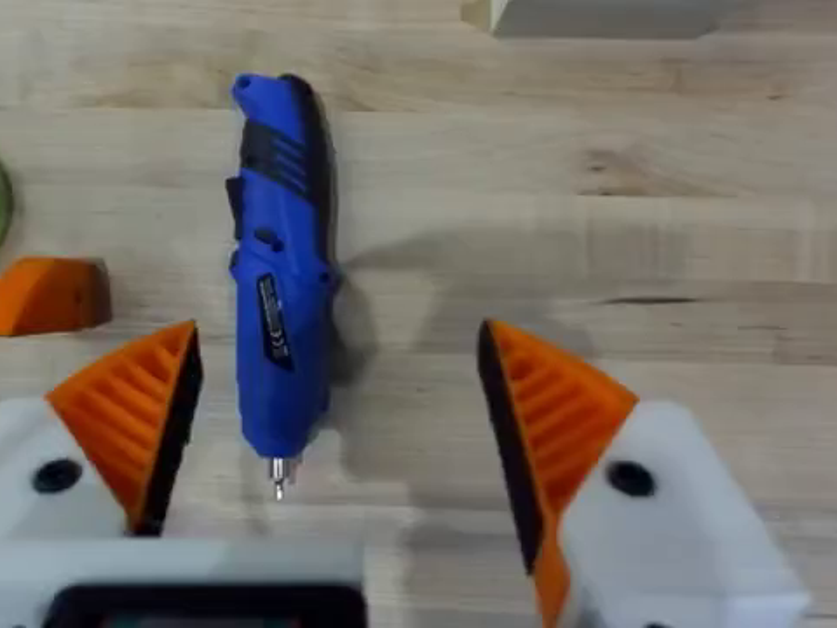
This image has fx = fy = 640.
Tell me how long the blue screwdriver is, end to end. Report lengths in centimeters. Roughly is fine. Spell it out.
twenty-two centimetres
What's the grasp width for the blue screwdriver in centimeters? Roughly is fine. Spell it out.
six centimetres
